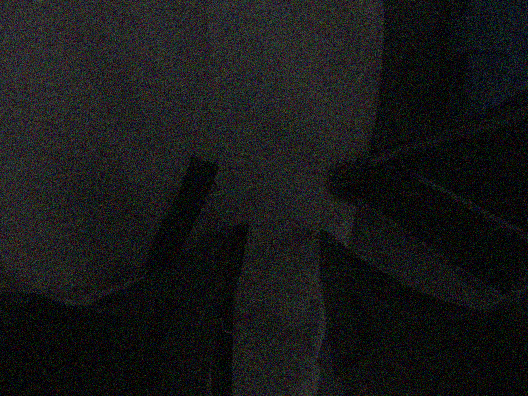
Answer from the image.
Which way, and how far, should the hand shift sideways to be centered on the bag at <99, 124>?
5.4 cm left
